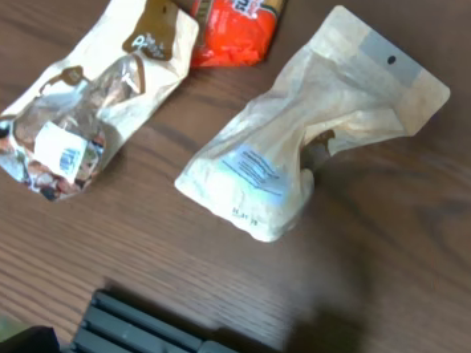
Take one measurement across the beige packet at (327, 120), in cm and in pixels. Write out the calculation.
Physical size ≈ 20.7 cm
Endpoints: (232, 222), (396, 48)
Apparent size = √((396 − 232)² + (222 − 48)²) = 239 px
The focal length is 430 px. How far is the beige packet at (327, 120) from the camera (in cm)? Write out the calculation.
Distance = focal length × physical size ÷ apparent size = 430 × 20.7 ÷ 239 = 37.2 cm
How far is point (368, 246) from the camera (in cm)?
37.8
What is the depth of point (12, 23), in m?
0.447
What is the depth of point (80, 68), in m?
0.426
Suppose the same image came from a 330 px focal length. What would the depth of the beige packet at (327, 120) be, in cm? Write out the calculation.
Distance = focal length × physical size ÷ apparent size = 330 × 20.7 ÷ 239 = 28.6 cm
